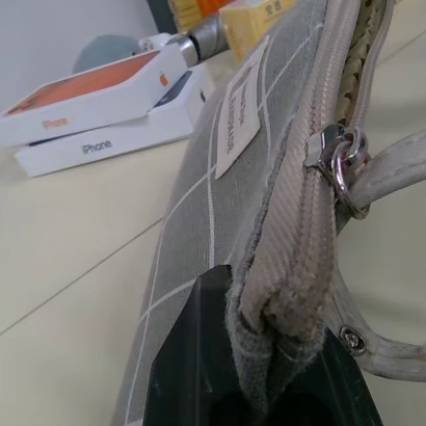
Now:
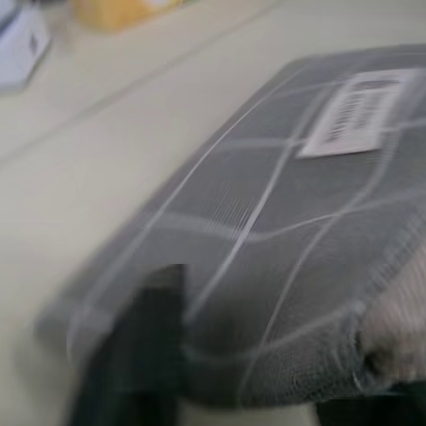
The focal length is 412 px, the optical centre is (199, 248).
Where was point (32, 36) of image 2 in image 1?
[201, 91]
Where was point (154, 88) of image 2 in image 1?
hidden
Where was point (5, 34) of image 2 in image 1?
[181, 93]
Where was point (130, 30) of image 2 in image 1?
hidden
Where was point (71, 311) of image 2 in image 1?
moved
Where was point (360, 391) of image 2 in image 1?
on the gripper
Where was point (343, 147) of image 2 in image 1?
moved
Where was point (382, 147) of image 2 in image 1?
moved
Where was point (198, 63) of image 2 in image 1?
hidden
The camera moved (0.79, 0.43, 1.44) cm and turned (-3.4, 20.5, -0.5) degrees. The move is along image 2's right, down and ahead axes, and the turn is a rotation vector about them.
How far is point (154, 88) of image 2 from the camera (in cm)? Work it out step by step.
In image 1: hidden, so can't triangulate
Depth: about 26.8 cm
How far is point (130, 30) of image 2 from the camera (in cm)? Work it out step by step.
In image 1: hidden, so can't triangulate
Depth: about 35.6 cm
